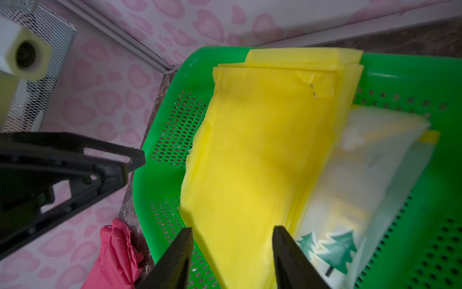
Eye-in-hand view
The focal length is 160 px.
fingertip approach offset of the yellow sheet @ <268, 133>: 8.3 cm
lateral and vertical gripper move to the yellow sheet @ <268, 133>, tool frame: 3.7 cm to the right, 2.7 cm up
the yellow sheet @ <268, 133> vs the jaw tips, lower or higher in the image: higher
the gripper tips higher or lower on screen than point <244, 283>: higher
